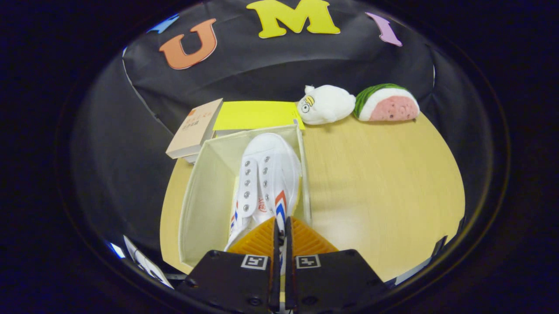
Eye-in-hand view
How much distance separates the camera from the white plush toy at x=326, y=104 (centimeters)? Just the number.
36.2

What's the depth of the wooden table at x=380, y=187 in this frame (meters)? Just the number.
0.277

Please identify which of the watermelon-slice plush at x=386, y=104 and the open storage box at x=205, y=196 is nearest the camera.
open storage box

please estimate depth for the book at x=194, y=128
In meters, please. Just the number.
0.374

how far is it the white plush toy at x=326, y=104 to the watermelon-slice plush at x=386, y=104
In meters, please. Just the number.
0.212

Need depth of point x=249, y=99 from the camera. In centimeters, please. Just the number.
60.9

